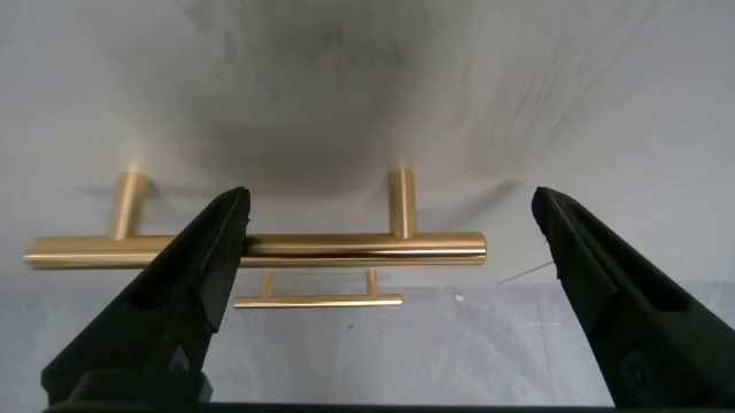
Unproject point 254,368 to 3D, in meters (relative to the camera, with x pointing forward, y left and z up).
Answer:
(0.486, 0.144, -0.214)

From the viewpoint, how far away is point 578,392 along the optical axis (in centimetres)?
48.6

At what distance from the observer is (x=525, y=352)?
0.502m

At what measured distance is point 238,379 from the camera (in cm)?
48.1

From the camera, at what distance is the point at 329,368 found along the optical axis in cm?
48.8

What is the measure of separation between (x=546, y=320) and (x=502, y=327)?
0.063 meters

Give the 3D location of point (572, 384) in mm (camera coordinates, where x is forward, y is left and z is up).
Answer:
(489, -270, -238)

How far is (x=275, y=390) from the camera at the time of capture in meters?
0.477

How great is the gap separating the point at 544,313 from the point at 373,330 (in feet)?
0.787

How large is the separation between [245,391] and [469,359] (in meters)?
0.292

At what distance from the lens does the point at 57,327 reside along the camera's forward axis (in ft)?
1.667

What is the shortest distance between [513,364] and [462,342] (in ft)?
0.236

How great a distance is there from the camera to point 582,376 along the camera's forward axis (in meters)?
0.493

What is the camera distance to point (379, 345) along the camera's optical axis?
0.500m

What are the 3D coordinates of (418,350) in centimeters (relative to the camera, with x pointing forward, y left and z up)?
(49.9, -7.0, -19.5)

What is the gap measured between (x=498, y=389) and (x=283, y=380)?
0.914ft

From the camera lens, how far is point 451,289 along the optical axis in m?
0.527
